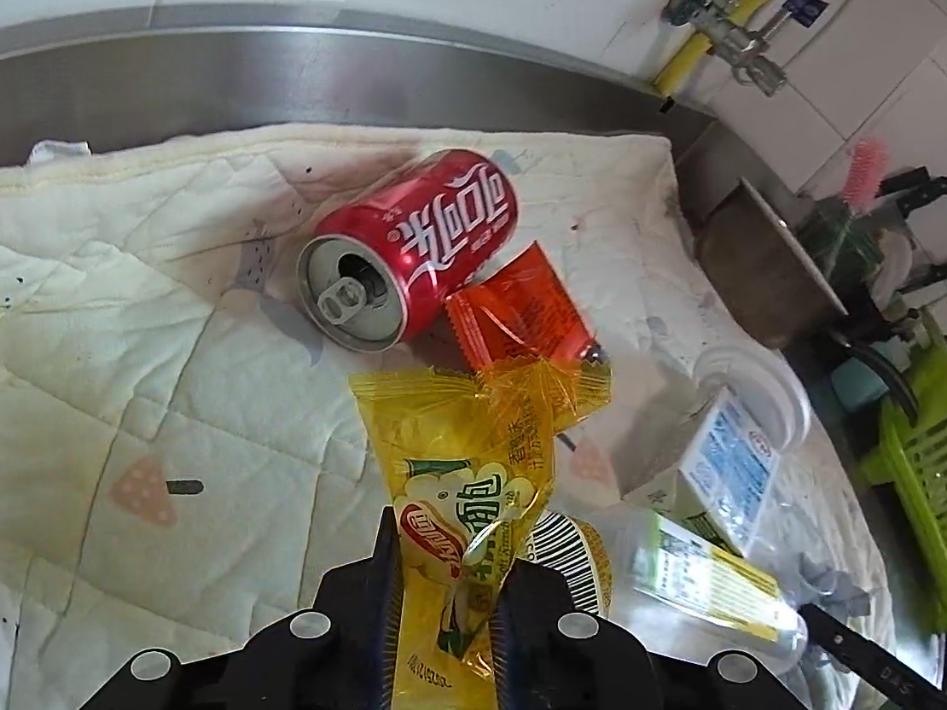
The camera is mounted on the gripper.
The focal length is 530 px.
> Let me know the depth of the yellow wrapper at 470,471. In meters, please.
0.104 meters.
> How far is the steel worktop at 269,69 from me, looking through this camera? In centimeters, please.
17.2 centimeters.
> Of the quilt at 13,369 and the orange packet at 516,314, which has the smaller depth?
The quilt.
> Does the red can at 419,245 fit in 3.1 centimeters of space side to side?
No.
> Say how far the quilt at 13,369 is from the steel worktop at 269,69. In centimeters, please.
15.2 centimeters.
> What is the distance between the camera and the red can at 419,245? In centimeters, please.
19.7 centimeters.
